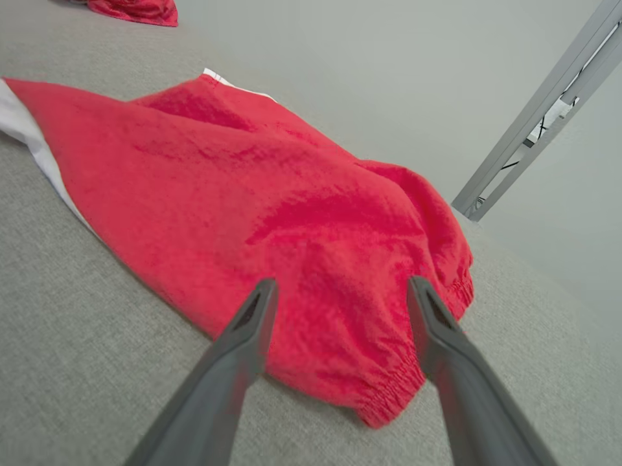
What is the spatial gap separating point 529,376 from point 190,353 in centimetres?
21.3

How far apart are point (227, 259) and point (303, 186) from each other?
61 millimetres

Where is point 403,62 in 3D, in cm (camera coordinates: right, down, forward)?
(17.2, -31.7, 60.5)

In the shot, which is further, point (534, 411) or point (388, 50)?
point (388, 50)

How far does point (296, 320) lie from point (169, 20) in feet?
1.614

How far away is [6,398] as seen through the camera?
0.120m

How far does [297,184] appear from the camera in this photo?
19.2 cm

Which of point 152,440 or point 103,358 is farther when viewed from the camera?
point 103,358

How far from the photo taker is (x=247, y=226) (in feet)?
0.599

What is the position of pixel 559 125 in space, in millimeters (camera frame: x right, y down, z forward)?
(399, -175, 492)

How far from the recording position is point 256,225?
0.599 feet

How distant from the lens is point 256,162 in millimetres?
199

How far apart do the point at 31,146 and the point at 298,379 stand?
0.680 ft

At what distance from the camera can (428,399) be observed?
6.27 inches

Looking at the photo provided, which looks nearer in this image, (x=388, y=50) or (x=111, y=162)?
(x=111, y=162)

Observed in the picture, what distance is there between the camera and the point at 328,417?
0.465 feet

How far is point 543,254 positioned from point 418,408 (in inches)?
22.11

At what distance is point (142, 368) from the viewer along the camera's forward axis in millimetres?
137

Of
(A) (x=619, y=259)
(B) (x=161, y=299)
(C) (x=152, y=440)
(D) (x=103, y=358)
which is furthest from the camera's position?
(A) (x=619, y=259)

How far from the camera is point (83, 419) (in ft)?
0.396

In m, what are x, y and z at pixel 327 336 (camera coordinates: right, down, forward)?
(0.008, 0.051, 0.153)

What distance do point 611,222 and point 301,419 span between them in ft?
2.010

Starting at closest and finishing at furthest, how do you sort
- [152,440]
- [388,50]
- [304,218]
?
[152,440], [304,218], [388,50]
